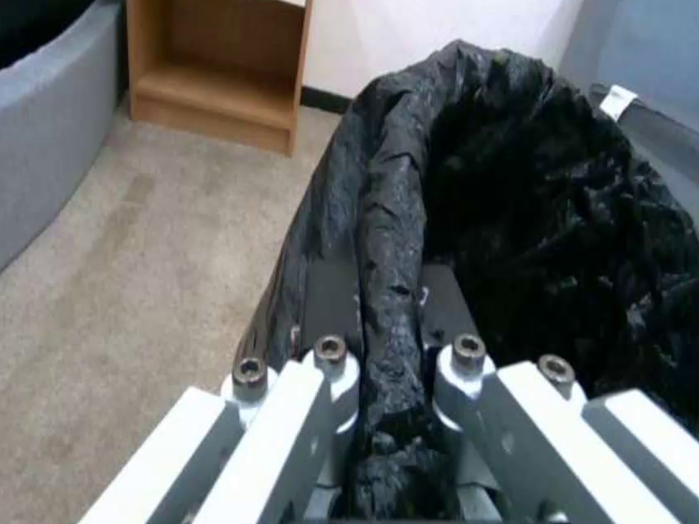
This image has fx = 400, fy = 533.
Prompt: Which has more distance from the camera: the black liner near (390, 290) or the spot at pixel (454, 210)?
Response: The spot at pixel (454, 210).

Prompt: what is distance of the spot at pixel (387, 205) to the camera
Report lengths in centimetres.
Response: 11.7 centimetres.

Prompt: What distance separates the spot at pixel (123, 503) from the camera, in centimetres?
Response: 5.9 centimetres.

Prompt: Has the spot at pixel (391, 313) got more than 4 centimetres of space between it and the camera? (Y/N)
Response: Y.

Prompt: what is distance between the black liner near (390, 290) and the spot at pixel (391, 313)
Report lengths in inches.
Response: 0.2 inches.

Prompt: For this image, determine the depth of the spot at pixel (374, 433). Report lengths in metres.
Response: 0.088 metres.

